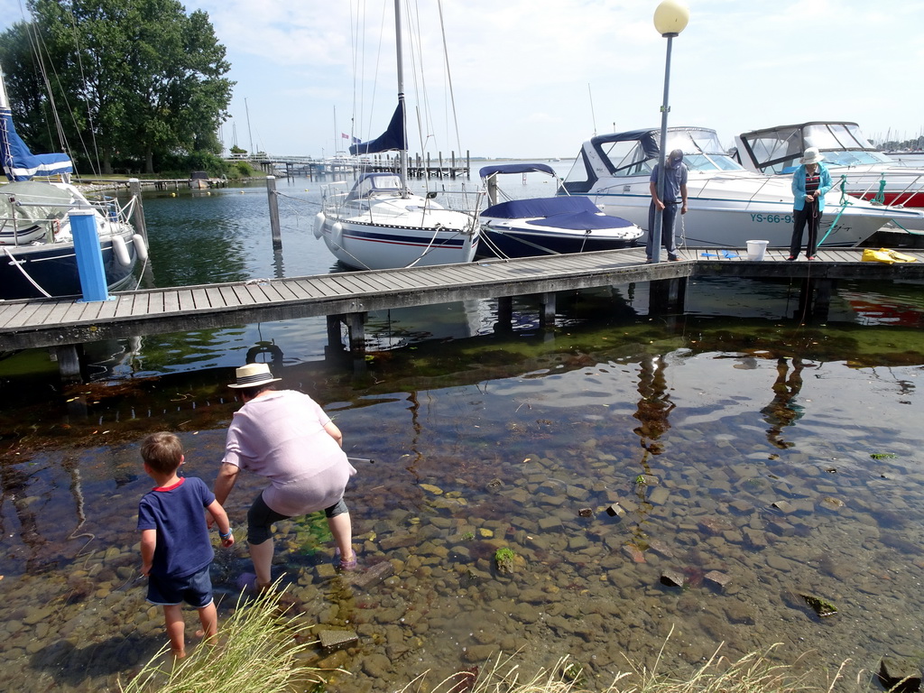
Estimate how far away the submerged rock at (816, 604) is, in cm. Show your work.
Opposite edges: (799, 593), (832, 616)
Physical size ≈ 25.2 cm
Size in pixels = √((832 − 799)² + (616 − 593)²) = 40 px
Focal length ≈ 620 px
Depth = focal length × physical size ÷ size in pixels = 620 × 25.2 ÷ 40 = 390.6 cm
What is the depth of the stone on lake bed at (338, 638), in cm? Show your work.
Opposite edges: (318, 637), (358, 637)
Physical size ≈ 24.3 cm
Size in pixels = 358 − 318 = 40 px
Depth = focal length × physical size ÷ size in pixels = 620 × 24.3 ÷ 40 = 376.6 cm
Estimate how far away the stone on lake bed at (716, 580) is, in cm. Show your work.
Opposite edges: (704, 574), (729, 584)
Physical size ≈ 18.9 cm
Size in pixels = √((729 − 704)² + (584 − 574)²) = 27 px
Depth = focal length × physical size ÷ size in pixels = 620 × 18.9 ÷ 27 = 434.0 cm
